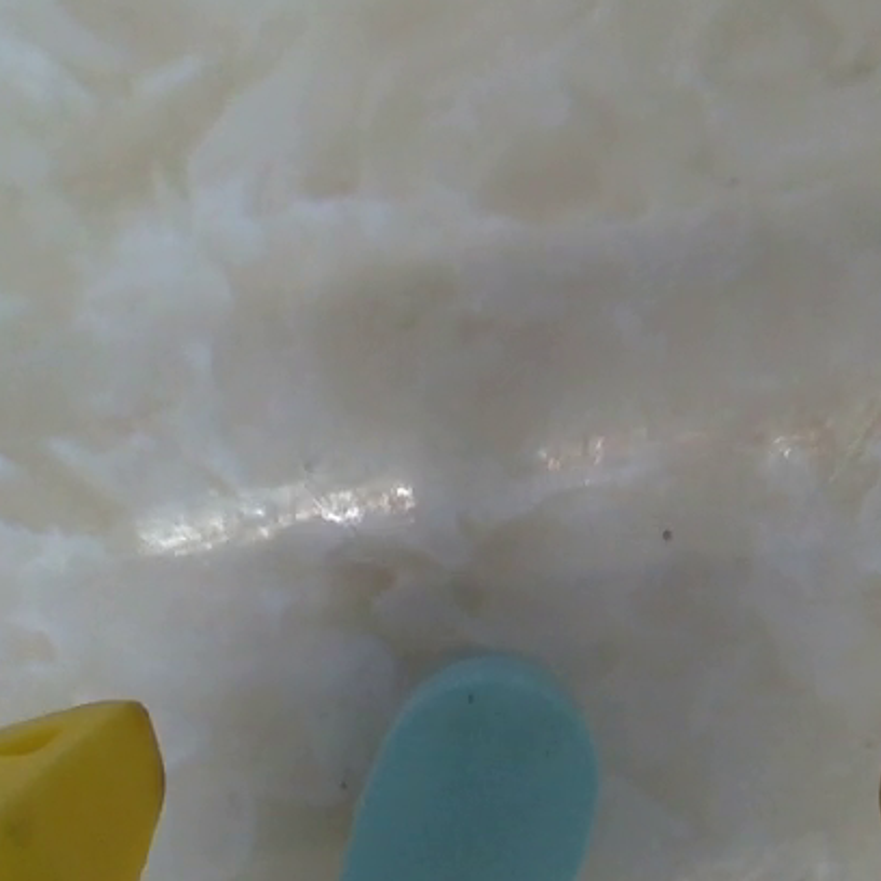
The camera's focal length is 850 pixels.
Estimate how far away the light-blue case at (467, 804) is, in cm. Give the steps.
Actual span ≈ 4.1 cm
Endpoints: (359, 804), (594, 804)
Apparent span = 594 - 359 = 235 px
Distance = focal length * actual span / apparent span = 850 * 4.1 / 235 = 14.8 cm
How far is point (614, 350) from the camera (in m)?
0.174
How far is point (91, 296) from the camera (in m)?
0.169
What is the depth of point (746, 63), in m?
0.175
